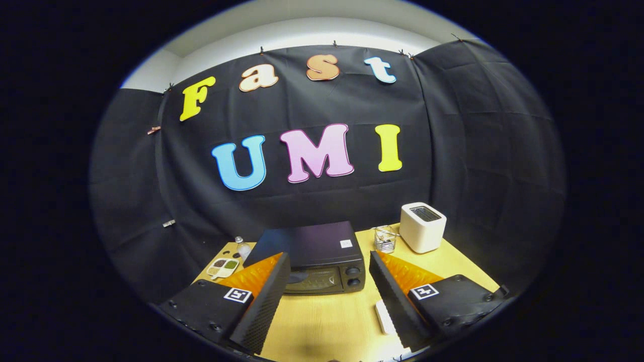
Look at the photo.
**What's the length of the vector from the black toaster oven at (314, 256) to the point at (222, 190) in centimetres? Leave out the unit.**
75.5

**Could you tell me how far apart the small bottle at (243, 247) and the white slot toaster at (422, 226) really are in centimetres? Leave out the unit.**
66.2

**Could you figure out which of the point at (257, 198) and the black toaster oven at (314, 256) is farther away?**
point at (257, 198)

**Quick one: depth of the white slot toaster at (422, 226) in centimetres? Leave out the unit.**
49.0

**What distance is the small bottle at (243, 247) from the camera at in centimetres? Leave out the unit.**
53.2

